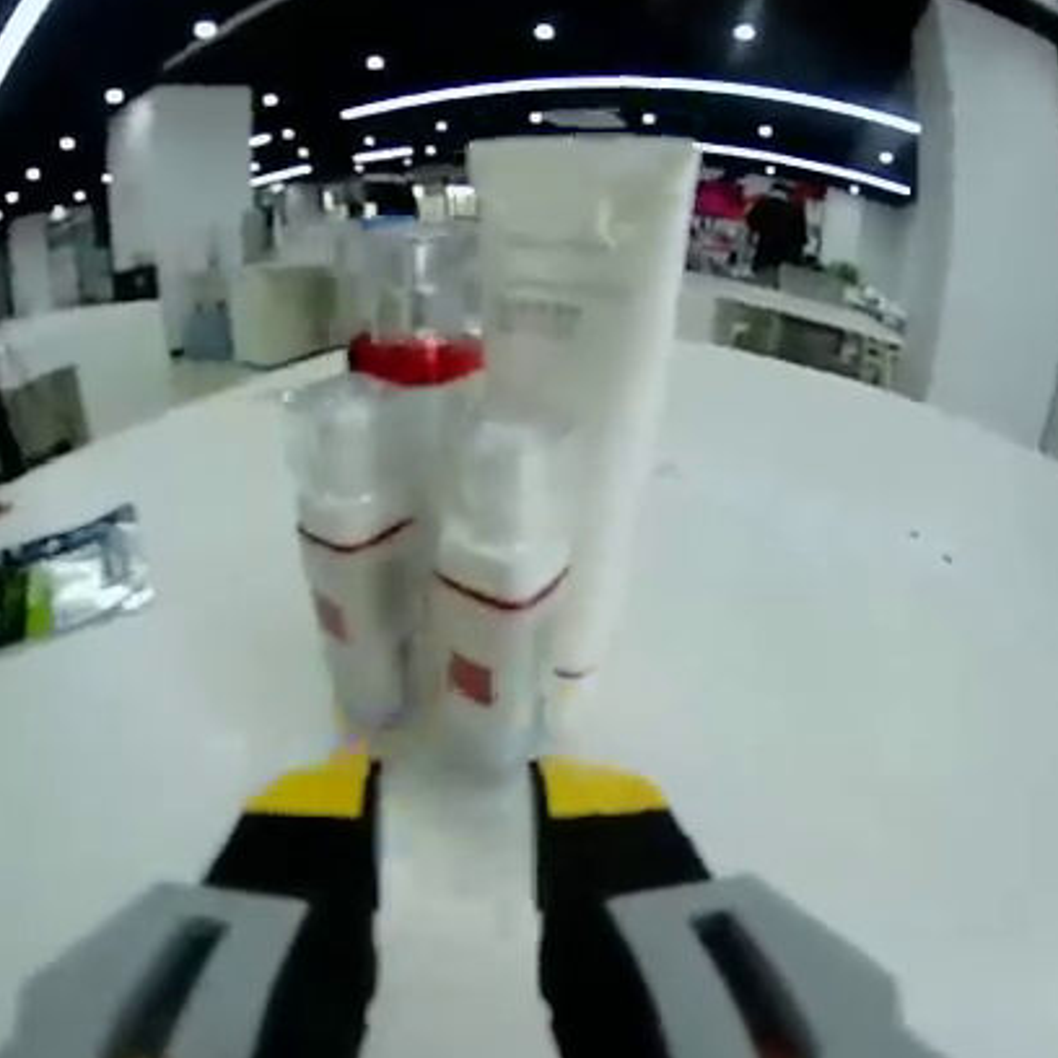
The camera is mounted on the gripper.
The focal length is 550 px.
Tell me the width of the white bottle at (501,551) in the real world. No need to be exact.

3 centimetres

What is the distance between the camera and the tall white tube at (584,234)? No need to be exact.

11 centimetres

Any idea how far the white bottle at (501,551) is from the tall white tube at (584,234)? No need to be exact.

8 centimetres

